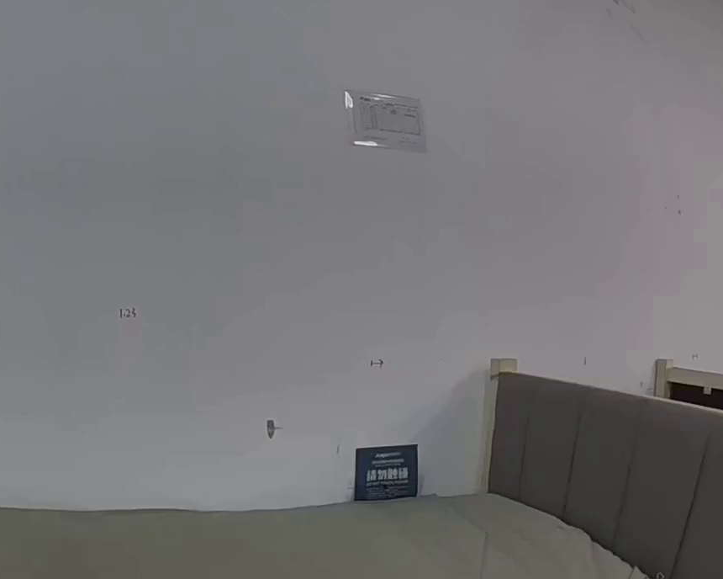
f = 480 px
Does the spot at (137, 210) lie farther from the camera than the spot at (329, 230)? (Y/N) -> N
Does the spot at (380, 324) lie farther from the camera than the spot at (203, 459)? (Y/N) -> Y
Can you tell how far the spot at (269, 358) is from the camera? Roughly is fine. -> Approximately 1129 mm
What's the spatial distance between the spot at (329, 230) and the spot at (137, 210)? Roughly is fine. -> Approximately 472 mm
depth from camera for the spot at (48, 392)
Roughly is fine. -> Approximately 926 mm
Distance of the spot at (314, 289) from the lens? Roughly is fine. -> Approximately 1183 mm
